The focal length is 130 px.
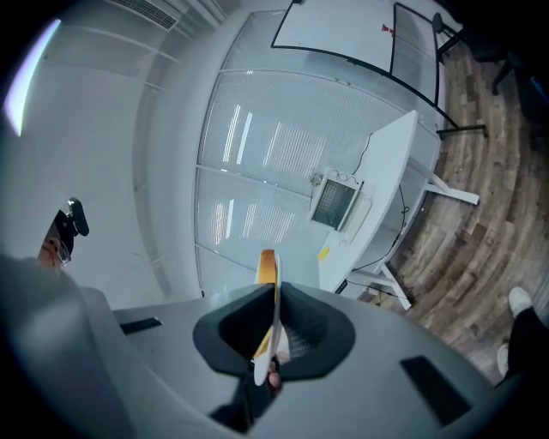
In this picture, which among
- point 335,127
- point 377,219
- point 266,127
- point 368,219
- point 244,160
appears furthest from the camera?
point 244,160

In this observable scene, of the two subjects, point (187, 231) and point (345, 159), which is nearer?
point (345, 159)

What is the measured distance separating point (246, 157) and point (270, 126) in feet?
1.195

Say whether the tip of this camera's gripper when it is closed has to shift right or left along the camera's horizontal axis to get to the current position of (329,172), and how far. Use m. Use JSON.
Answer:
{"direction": "right", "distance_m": 0.355}

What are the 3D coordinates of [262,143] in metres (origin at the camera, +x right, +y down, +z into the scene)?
(-0.132, -0.698, 1.088)

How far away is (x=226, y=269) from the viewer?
5.759ft

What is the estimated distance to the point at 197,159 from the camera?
4.150 ft

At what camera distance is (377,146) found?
2.135 feet

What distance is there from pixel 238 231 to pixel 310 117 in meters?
1.351

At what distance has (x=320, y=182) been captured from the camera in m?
0.889

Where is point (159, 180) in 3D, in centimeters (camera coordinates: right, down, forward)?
(-171.3, -57.2, 148.1)

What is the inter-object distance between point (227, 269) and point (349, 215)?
1701 millimetres

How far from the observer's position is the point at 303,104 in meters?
0.887

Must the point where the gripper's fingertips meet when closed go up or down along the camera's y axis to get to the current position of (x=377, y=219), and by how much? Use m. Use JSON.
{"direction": "up", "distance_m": 0.050}

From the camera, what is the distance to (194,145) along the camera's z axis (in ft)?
3.936

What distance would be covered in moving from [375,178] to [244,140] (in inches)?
44.35

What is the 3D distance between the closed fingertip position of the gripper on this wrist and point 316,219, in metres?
0.912

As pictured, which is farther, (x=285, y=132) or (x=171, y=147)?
(x=171, y=147)

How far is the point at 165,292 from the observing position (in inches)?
96.72

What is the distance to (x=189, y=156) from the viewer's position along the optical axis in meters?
1.259

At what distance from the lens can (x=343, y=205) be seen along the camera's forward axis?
0.880 metres

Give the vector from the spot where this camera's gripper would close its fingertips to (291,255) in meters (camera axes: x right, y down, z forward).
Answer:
(0.173, 0.360, 1.312)

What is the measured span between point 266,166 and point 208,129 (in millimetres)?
806

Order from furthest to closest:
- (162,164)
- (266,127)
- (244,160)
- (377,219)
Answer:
1. (162,164)
2. (244,160)
3. (266,127)
4. (377,219)

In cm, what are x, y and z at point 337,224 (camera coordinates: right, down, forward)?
(46.4, 3.7, 92.8)

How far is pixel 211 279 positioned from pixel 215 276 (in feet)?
0.605

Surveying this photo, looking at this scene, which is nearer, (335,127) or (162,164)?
(335,127)
